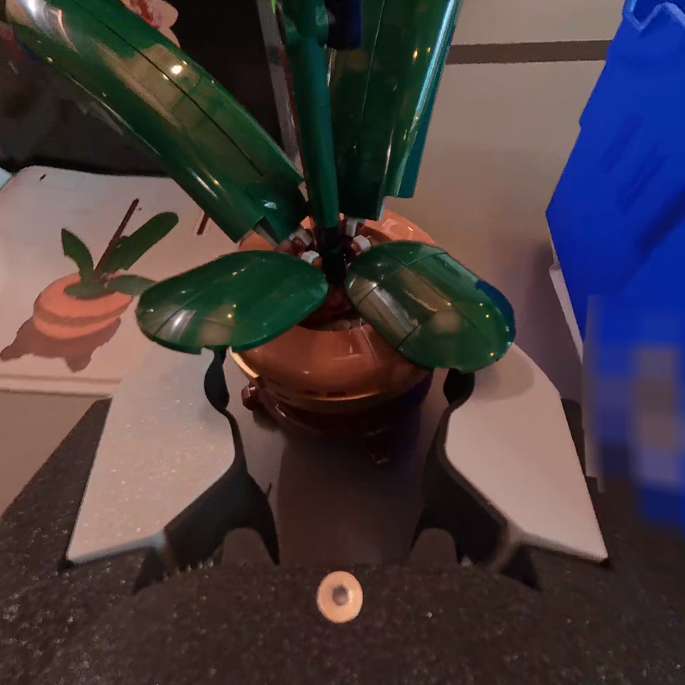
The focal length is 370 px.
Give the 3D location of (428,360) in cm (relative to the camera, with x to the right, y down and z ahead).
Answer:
(2.0, 0.4, 8.6)

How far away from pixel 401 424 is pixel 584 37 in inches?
18.44

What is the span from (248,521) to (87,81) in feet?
0.48

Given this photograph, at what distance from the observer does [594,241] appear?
0.16 meters

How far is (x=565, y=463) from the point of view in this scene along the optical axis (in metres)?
0.07

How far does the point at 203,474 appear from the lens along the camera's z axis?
0.07 meters

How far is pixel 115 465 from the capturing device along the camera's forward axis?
7.1 cm

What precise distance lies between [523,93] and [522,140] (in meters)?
0.08

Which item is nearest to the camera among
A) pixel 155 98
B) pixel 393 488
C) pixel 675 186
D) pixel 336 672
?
pixel 336 672

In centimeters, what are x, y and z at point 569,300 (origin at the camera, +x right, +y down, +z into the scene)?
(12.2, -2.2, 19.9)

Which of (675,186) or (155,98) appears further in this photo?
(675,186)

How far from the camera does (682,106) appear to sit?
0.370 feet

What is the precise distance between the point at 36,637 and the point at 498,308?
10.0 cm

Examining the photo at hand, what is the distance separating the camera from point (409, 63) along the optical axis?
90 mm

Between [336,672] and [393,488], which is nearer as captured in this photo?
[336,672]

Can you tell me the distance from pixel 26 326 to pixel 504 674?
25.9 centimetres

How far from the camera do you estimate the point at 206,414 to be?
0.268 ft

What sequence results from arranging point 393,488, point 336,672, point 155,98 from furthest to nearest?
point 393,488
point 155,98
point 336,672

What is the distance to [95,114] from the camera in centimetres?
24.0

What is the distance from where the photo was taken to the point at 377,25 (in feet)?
0.29

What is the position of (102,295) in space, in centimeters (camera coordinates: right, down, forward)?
(-14.1, -2.7, 21.8)

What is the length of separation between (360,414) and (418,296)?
0.06 m
